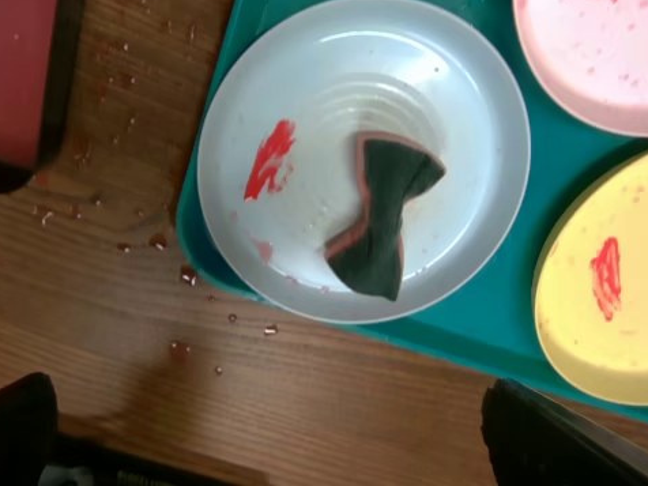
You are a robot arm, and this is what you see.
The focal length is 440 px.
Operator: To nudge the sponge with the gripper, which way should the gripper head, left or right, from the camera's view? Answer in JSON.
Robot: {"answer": "right"}
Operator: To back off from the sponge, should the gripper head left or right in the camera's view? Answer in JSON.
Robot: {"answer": "left"}
